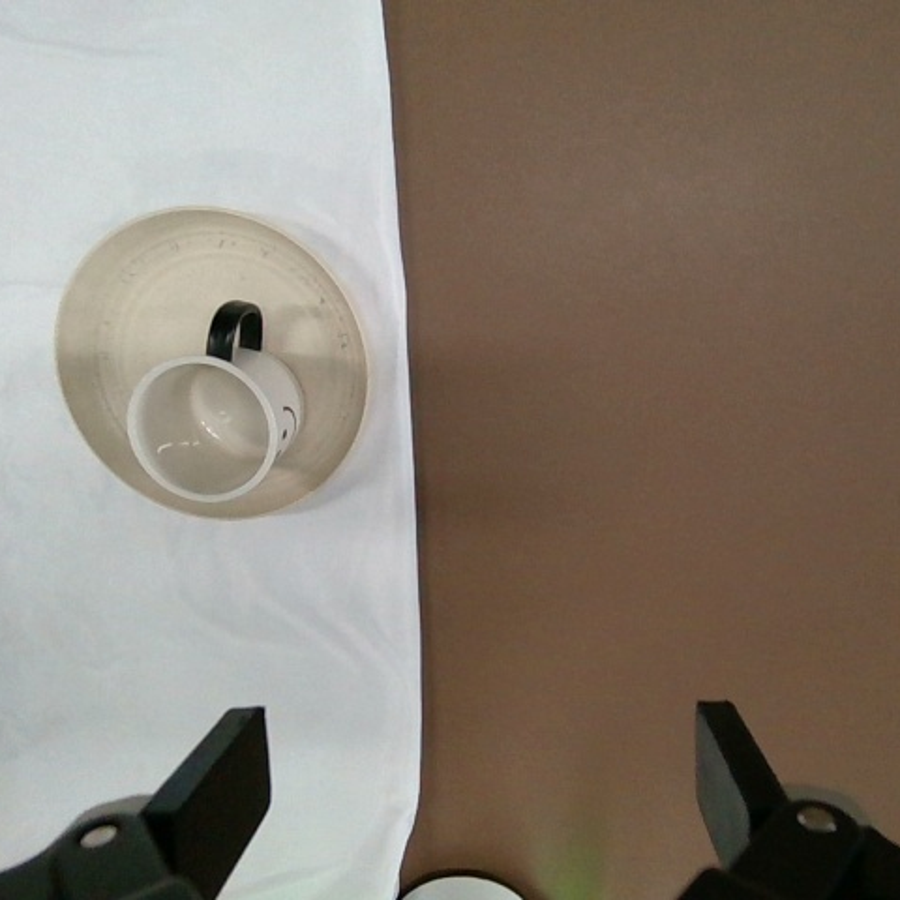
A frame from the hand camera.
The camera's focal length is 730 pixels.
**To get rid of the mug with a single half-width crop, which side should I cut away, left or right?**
left

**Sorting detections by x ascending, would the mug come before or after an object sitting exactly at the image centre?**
before

